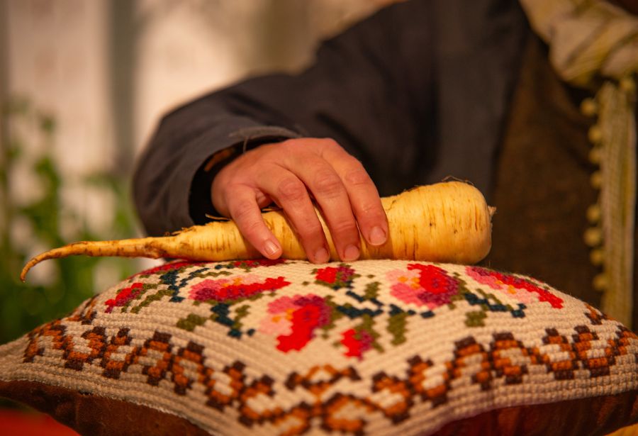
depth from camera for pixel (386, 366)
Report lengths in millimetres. 409mm
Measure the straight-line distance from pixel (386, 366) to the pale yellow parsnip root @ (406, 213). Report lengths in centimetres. 13.3cm
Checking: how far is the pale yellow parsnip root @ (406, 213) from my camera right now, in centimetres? 51.0cm
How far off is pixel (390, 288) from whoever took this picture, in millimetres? 451mm
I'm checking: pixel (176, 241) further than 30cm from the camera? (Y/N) Y
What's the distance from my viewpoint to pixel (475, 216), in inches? 19.8in
